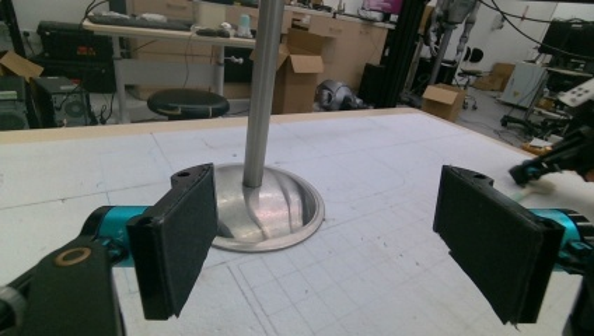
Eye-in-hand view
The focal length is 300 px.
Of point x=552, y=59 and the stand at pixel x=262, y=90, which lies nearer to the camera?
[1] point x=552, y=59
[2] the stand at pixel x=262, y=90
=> [2]
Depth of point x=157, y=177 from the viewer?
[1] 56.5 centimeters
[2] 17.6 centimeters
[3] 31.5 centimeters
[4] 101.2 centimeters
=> [3]
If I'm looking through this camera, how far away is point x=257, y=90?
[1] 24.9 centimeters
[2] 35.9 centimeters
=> [1]
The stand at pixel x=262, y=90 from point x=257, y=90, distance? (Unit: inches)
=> 0.2 inches
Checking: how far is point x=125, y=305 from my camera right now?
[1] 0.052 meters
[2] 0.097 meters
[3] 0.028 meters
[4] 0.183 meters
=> [4]
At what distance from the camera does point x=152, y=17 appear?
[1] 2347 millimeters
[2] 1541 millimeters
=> [2]
